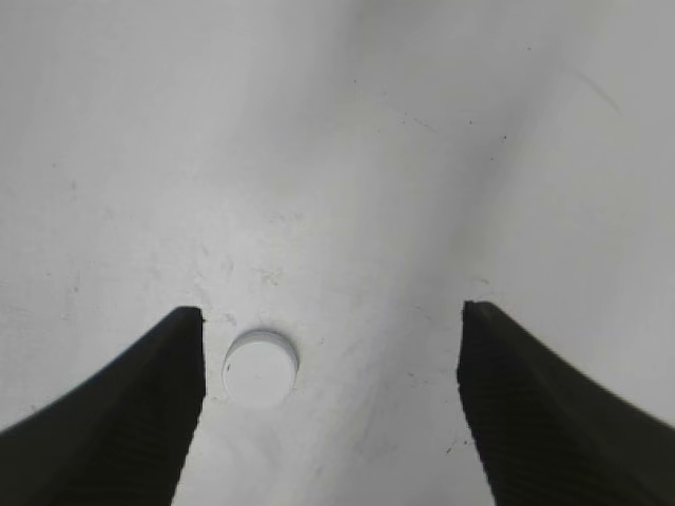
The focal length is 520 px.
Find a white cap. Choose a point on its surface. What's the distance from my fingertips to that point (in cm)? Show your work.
Where the fingertips would meet: pixel (334, 342), depth ≈ 12.1 cm
White cap: pixel (261, 361), depth ≈ 27.1 cm
Forward = object depth − fingertip depth = 27.1 − 12.1 = 15.0 cm
Right of the fingertips ≈ -4.0 cm
Down from the fingertips ≈ 4.1 cm
Distance = √(forward² + right² + down²) = √(15.0² + (-4.0)² + 4.1²) = 16.1 cm
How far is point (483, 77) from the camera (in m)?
0.255
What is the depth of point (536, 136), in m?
0.262
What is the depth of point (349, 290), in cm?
27.4
